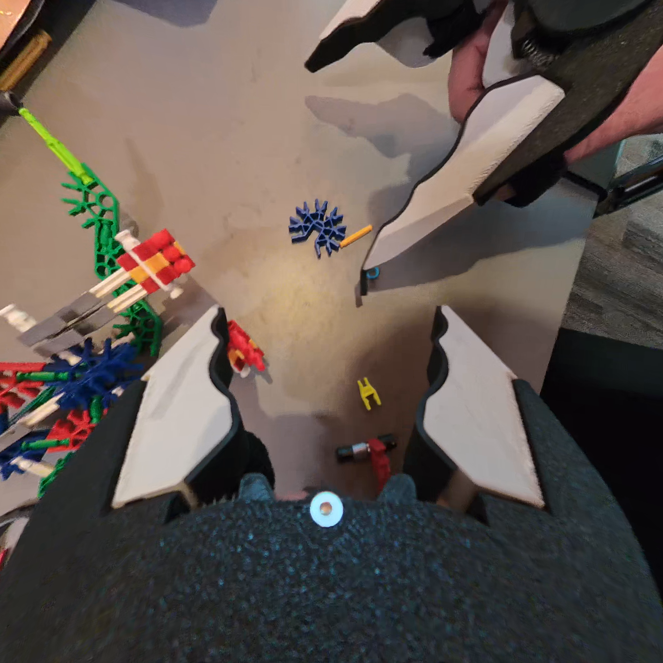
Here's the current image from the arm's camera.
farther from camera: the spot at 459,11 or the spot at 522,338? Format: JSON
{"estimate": "spot at 522,338"}
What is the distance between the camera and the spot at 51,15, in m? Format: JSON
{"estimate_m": 0.182}
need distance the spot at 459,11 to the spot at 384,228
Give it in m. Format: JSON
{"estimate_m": 0.106}
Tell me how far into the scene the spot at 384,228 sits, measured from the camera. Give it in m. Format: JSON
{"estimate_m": 0.143}
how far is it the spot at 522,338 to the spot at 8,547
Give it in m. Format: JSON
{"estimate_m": 0.333}
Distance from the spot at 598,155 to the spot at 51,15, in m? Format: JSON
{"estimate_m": 0.399}
